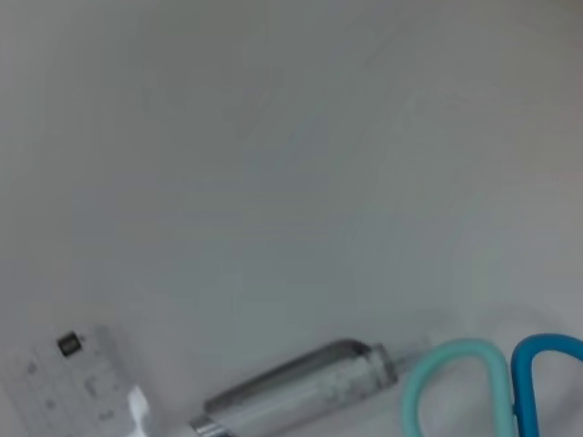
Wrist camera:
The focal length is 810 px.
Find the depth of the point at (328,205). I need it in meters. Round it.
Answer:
0.23m
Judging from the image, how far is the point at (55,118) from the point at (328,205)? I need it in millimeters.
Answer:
84mm
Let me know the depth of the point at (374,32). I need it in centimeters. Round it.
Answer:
24cm
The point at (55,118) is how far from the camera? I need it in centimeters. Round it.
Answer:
24cm
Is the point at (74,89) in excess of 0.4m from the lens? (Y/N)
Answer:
N
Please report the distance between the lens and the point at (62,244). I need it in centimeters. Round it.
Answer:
23cm
